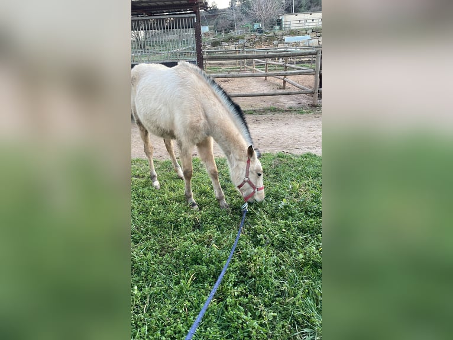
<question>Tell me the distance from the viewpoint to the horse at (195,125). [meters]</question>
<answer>Judging by eye, the horse at (195,125) is 2.73m from the camera.</answer>
